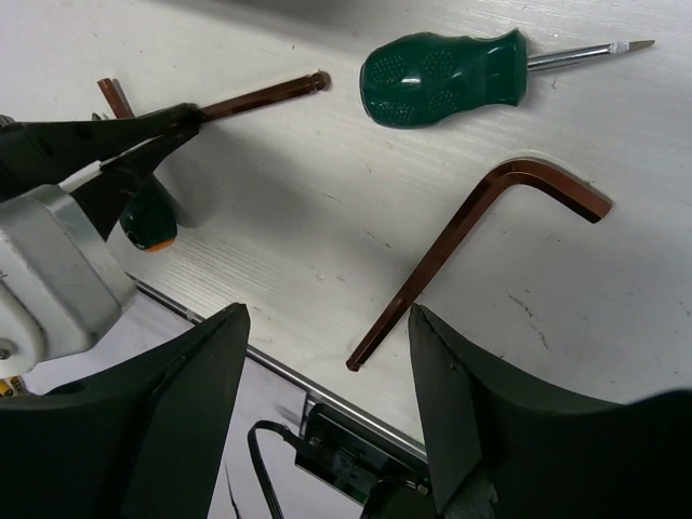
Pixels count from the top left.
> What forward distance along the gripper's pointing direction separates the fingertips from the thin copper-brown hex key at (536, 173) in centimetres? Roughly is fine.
5 centimetres.
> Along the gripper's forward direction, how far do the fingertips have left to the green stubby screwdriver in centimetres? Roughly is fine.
7 centimetres.
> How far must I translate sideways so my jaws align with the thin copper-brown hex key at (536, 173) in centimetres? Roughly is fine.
Right by 8 centimetres.
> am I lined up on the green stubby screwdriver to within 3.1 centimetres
No.
